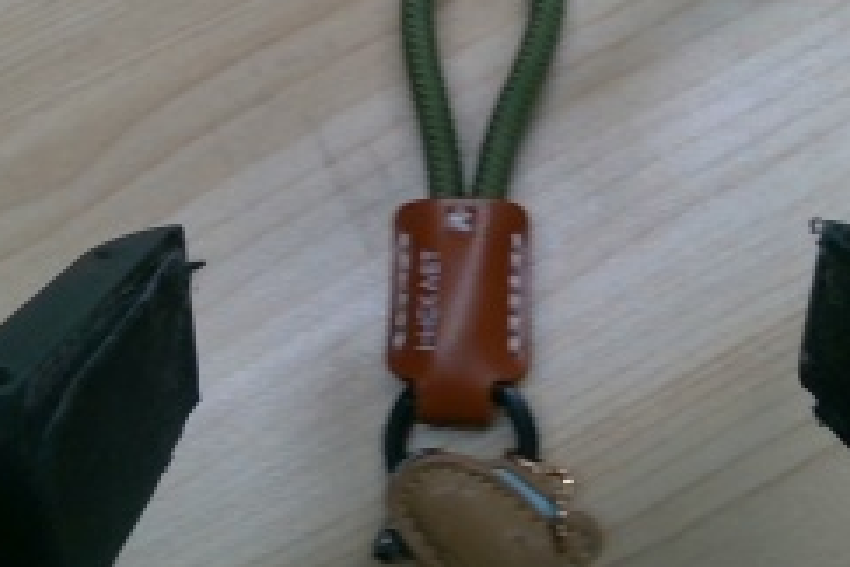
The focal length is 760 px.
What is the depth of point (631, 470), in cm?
13.5
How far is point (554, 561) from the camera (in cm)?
12.1
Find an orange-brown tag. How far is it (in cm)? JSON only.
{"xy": [459, 288], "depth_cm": 13.7}
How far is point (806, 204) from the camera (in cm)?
14.5
